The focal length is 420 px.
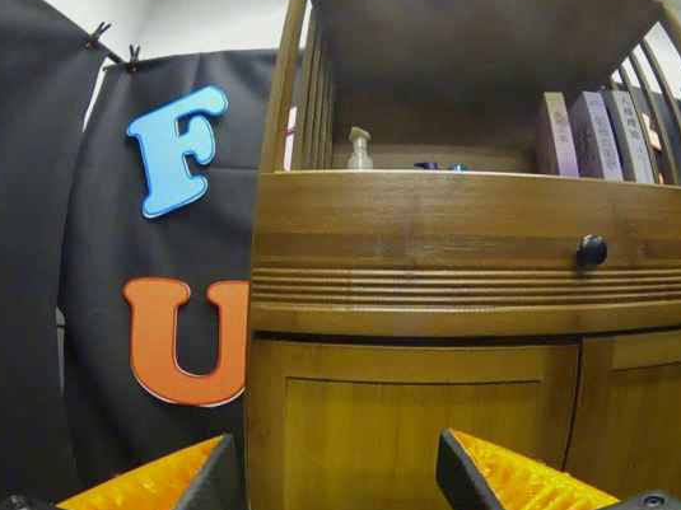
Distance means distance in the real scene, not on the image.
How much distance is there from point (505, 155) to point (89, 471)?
1.150 metres

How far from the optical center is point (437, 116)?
29.20 inches

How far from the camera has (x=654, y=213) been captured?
0.279 m

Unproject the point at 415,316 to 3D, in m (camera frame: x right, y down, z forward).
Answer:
(0.053, 0.049, 0.279)

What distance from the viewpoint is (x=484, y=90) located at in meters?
0.726

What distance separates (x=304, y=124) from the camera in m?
0.471

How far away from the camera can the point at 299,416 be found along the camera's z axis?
27.9 centimetres

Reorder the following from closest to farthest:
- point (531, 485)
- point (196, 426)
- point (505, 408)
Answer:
point (531, 485), point (505, 408), point (196, 426)

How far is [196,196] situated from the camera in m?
0.771

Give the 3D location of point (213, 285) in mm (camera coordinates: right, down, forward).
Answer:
(-241, 65, 741)

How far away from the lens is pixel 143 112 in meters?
0.818

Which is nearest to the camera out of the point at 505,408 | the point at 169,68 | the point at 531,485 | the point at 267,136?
the point at 531,485

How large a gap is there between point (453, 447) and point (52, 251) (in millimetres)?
772

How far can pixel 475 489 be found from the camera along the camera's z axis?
0.096 m

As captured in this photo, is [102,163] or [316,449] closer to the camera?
[316,449]

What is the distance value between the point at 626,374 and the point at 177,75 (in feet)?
3.490

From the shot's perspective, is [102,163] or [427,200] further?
[102,163]

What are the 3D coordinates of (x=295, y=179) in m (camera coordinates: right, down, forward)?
(-0.035, -0.067, 0.312)

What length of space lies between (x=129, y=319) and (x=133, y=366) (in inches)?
4.17

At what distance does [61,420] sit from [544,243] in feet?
2.770

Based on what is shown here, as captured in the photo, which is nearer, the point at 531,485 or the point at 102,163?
the point at 531,485

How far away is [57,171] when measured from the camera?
0.638m

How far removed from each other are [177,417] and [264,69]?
0.882m
